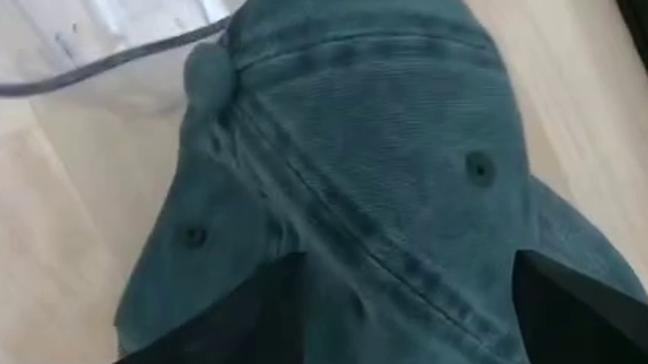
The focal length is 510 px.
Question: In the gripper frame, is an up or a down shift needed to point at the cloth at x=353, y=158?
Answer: up

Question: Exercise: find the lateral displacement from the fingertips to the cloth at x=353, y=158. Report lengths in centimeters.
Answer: 1.2 cm to the left

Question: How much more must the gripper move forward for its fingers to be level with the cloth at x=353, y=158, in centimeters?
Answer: 1.0 cm

